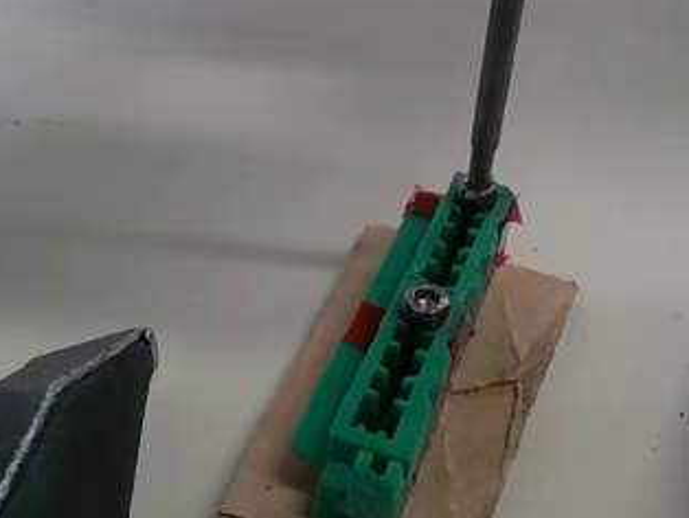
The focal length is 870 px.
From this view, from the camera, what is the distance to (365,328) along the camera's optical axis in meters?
0.097

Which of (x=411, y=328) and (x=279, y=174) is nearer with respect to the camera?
(x=411, y=328)

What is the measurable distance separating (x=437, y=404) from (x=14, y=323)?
57 mm

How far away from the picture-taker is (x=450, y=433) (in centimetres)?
9.4

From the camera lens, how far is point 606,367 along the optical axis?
0.108m

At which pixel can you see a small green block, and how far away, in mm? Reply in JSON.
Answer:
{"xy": [402, 365], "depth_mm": 93}

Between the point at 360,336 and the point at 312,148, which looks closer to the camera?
the point at 360,336

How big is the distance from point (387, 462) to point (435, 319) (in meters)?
0.016

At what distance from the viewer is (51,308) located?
11.6cm

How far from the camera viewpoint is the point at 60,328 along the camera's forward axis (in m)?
0.114

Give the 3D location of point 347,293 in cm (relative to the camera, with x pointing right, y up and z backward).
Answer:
(0.1, -0.5, -11.3)

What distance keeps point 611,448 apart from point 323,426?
0.035 metres

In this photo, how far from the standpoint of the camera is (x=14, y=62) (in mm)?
155

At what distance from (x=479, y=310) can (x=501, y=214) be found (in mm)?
12

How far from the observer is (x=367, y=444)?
0.275 ft

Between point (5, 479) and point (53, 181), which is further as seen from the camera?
point (53, 181)

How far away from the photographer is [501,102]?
9.5 centimetres

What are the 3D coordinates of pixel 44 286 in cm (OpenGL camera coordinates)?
(-4.0, -0.4, -11.9)
